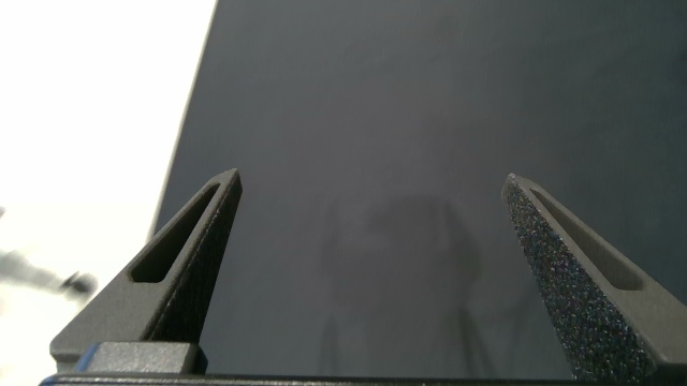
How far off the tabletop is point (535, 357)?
0.000 m

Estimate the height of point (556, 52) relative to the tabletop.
0.000 m

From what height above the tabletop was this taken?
0.284 m

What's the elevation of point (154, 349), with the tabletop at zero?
0.225 m

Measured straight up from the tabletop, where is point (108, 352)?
0.227 m

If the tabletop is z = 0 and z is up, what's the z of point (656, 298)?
0.195 m

